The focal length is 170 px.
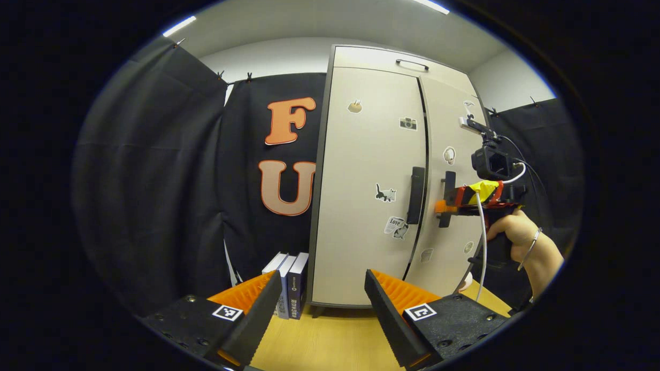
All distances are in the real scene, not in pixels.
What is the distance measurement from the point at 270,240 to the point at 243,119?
852 millimetres

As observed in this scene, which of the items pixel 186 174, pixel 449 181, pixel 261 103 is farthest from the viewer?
pixel 261 103

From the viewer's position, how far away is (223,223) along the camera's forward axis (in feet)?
2.83

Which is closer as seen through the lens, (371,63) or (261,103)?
(371,63)

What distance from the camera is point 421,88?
38.5cm

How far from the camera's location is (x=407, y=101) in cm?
38.9

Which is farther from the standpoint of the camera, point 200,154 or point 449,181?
point 200,154

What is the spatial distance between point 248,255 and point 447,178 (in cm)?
111.2

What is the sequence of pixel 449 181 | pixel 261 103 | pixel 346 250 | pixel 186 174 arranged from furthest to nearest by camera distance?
pixel 261 103 > pixel 186 174 > pixel 346 250 > pixel 449 181

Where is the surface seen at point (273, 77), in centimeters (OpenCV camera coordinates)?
(-37.7, -84.0, 89.4)

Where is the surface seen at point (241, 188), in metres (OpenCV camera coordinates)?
(-0.508, 0.020, 0.889)

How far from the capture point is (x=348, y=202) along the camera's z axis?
0.41 meters

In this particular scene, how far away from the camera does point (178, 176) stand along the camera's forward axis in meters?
0.58

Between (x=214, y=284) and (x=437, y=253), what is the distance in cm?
118.4

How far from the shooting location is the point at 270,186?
0.88 m

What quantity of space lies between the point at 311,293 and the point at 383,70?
2.629 ft

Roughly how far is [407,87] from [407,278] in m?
0.63

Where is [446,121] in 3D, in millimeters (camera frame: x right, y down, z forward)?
(333, -208, 371)

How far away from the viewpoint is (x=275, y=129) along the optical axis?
2.853 feet

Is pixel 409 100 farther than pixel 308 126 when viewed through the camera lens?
No

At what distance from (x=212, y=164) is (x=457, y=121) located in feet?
3.69

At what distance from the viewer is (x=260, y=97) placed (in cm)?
88.8

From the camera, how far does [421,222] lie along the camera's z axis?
1.271 feet
